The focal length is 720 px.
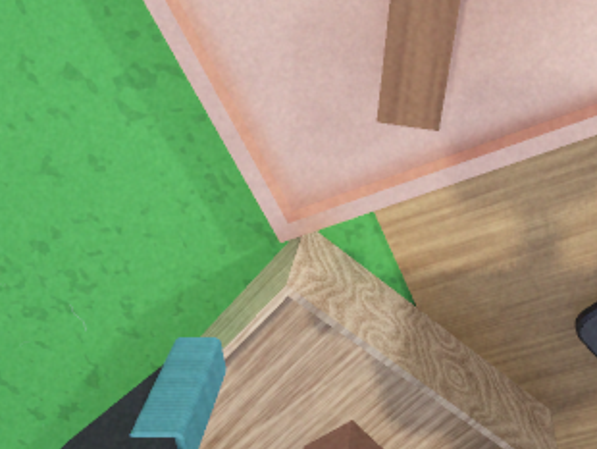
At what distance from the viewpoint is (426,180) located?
29.3 cm

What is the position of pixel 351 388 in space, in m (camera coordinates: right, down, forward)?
(0.027, 0.086, 0.368)

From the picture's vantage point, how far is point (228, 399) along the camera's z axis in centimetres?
38.6

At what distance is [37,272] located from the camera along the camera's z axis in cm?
37.0

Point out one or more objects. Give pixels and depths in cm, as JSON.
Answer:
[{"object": "block", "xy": [418, 41], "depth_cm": 25.4}, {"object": "bin", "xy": [341, 386], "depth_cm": 36.9}]

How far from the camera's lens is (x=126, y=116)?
1.058 feet

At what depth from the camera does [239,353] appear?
1.210ft

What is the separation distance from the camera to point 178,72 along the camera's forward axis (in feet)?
1.013

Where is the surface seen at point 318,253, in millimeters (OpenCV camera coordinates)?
(9, 13, 318)

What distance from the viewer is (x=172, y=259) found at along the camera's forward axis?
0.354m

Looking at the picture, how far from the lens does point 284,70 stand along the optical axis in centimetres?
29.5
